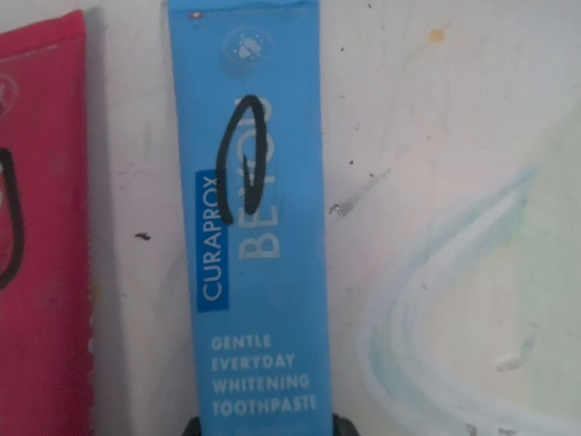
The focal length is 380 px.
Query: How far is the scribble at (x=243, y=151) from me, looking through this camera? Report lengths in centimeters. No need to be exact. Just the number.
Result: 8
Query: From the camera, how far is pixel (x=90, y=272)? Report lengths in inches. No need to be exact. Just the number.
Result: 4
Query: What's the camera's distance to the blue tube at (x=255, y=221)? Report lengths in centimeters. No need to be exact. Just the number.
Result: 8
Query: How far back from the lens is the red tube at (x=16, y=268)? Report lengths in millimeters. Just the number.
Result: 91
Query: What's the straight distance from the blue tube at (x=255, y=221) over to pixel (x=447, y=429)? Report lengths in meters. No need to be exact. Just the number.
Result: 0.07
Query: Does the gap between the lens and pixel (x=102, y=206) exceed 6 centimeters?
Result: yes
